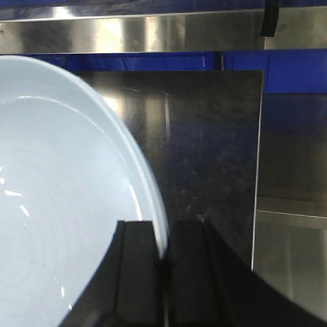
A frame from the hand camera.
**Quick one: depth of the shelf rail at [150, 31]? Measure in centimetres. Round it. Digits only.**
47

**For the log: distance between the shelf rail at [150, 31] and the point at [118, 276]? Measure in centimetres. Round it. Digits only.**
44

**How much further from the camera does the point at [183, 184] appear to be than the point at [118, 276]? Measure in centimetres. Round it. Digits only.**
31

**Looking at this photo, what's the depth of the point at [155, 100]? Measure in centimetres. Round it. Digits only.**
51

